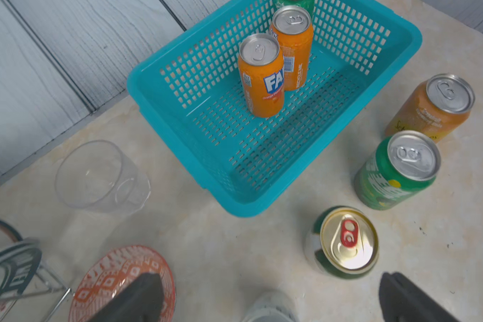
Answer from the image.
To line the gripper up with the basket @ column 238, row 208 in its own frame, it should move 2.6 cm left and 7.7 cm down.
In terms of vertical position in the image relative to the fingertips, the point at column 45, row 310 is further down.
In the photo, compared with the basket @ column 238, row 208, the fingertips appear lower.
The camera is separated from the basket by 24.3 cm.
